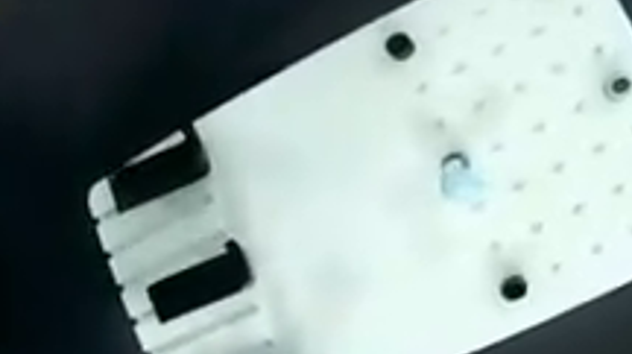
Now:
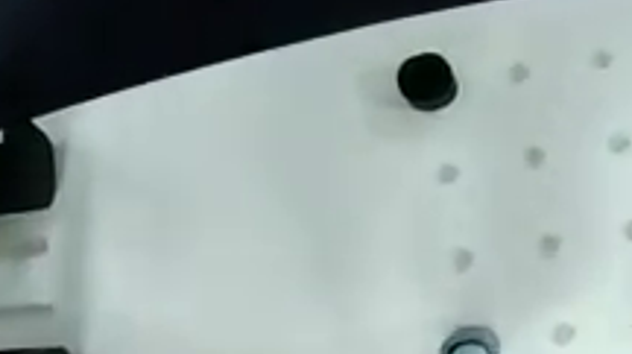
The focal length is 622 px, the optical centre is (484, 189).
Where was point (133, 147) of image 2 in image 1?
[250, 126]
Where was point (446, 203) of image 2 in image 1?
[423, 101]
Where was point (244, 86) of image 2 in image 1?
[305, 76]
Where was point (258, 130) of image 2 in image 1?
[320, 95]
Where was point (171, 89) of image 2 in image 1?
[263, 89]
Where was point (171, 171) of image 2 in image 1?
[277, 130]
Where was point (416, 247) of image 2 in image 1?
[415, 126]
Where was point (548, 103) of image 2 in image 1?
[459, 40]
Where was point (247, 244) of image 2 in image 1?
[330, 152]
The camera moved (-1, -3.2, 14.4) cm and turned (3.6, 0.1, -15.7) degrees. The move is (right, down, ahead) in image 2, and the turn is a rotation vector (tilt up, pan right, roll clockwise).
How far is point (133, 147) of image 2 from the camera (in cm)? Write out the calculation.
Match in image 1: (250, 126)
Lens distortion: too large to triangulate
Depth ≈ 15.1 cm
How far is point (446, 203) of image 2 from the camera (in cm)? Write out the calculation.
Match in image 1: (423, 101)
Lens distortion: small
With the camera's turn undone = (423, 101) rotated by (-3.6, -0.1, 15.7) degrees = (443, 127)
Shift in y = 127 - 203 = -76 px
Pixels from centre = 127 - 189 = -62 px
Depth = (focal length * move down - pixels from centre * move ahead) / shift = (622 * (-3.2) - (-62) * 14.4) / (-76) = (-1990.4 - (-892.8)) / (-76) = -1097.6 / (-76) = 14.4 cm
